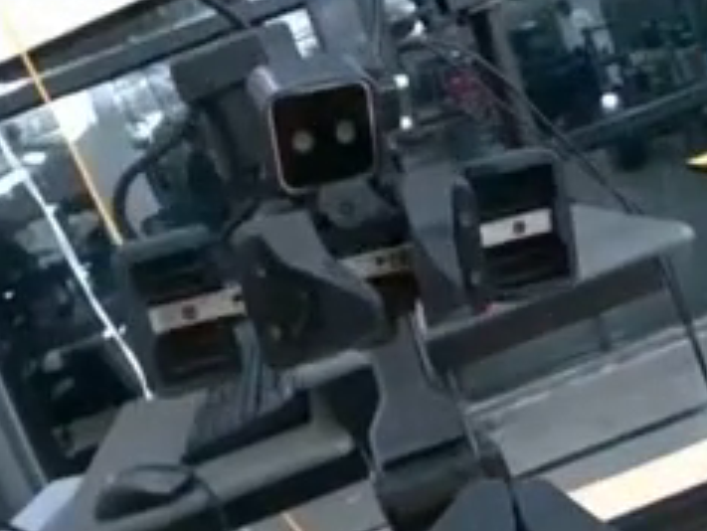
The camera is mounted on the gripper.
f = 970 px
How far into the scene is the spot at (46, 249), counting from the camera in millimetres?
3871

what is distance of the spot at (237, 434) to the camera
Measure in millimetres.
1131

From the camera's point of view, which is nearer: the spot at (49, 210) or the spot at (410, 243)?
spot at (410, 243)

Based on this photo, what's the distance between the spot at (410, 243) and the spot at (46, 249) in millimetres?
3682

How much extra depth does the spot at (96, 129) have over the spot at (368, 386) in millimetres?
2737

